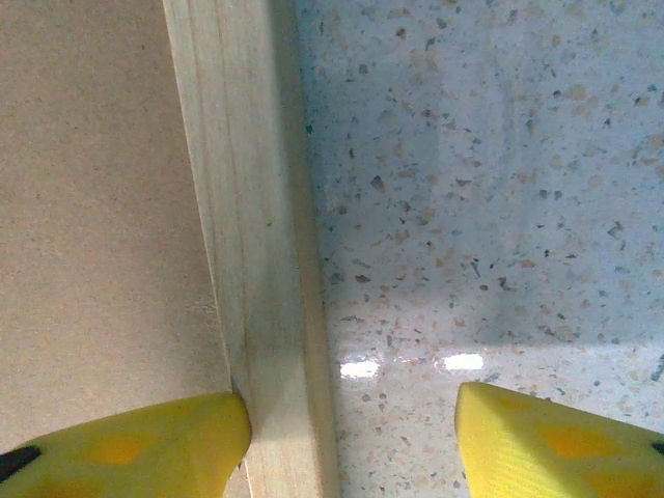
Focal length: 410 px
what's the real distance the point at (65, 109) to the point at (258, 348)
Give it in centimeters. Answer in JSON.
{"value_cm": 7.5}
how far away is the point at (612, 82) from the camera in this shot
Give it in centimeters. Answer in JSON.
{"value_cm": 8.5}
I want to know how far the point at (258, 348) is from the camera. Give it in centimeters. Answer in JSON.
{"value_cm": 9.8}
